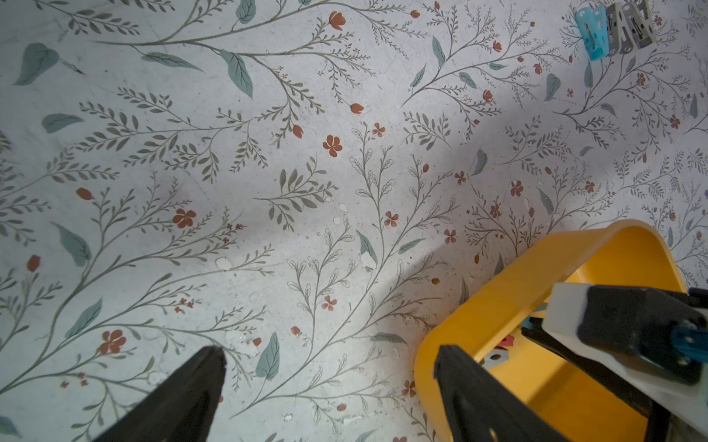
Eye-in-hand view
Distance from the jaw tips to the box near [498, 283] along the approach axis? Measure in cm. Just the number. 12.1
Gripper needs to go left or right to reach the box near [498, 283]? right
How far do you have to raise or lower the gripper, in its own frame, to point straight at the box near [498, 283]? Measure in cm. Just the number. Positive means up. -6.9
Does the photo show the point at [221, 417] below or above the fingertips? below
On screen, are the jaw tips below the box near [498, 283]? yes
